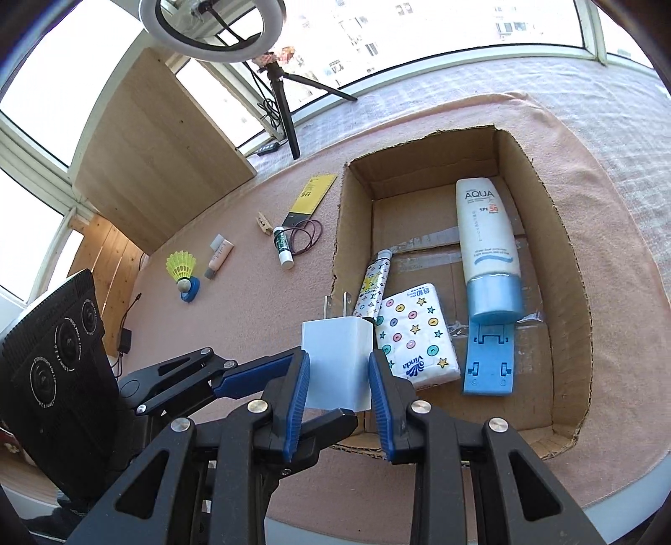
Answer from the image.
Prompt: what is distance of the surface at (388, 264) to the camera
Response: 230mm

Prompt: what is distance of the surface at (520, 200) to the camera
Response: 182mm

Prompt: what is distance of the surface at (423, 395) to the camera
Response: 184mm

